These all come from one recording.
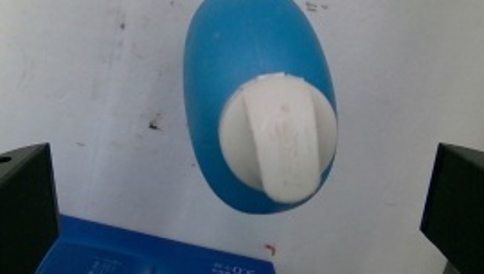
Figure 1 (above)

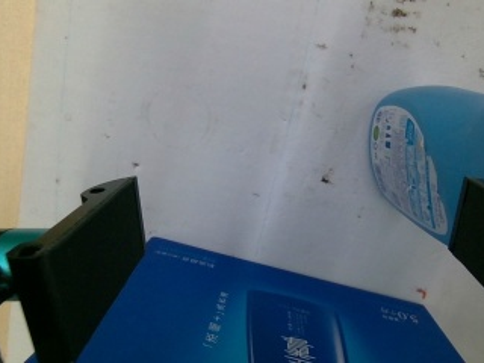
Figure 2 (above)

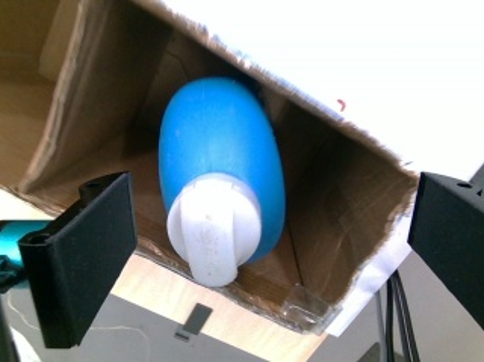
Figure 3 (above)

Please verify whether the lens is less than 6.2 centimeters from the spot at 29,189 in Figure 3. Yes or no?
No.
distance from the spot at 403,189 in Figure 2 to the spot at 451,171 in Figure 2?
6.5 centimeters.
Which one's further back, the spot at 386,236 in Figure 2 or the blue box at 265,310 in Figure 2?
The spot at 386,236 in Figure 2.
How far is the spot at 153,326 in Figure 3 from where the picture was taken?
42.5 centimeters.
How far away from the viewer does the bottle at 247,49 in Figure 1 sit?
12.4 centimeters.
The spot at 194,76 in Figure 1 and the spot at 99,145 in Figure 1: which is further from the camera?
The spot at 99,145 in Figure 1.
